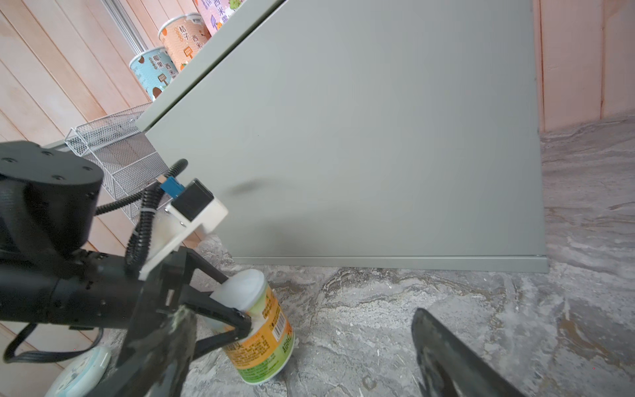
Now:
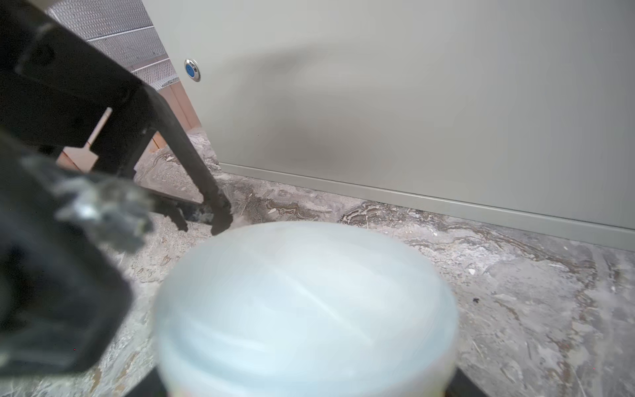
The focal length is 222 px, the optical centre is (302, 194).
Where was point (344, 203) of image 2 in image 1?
[324, 274]
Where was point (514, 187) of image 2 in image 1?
[428, 239]
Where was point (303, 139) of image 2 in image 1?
[283, 230]
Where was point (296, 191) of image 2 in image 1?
[289, 270]
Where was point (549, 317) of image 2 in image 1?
[468, 343]
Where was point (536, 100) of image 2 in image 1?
[402, 186]
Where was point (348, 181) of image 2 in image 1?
[323, 254]
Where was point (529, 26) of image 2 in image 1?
[374, 153]
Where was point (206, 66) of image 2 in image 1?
hidden
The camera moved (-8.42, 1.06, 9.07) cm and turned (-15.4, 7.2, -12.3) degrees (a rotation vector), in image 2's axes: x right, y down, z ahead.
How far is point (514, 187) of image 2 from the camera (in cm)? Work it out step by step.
In image 1: (428, 239)
Lens distortion: small
With the camera's turn undone = (428, 239) rotated by (15.4, -7.2, 12.3) degrees = (385, 199)
Parallax in x = 385 - 514 = -129 px
Pixels from centre = 385 - 302 = 83 px
Depth = (focal length × move right - pixels from centre × move ahead) / parallax = (222 × (-8.42) - 83 × 9.07) / (-129) = (-1869.24 - 752.81) / (-129) = -2622.05 / (-129) = 20.3 cm
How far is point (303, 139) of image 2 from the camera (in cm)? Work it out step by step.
In image 1: (283, 230)
Lens distortion: small
With the camera's turn undone = (283, 230) rotated by (15.4, -7.2, 12.3) degrees = (254, 162)
Parallax in x = 254 - 303 = -49 px
Pixels from centre = 254 - 302 = -48 px
Depth = (focal length × move right - pixels from centre × move ahead) / parallax = (222 × (-8.42) - (-48) × 9.07) / (-49) = (-1869.24 - (-435.36)) / (-49) = -1433.88 / (-49) = 29.3 cm
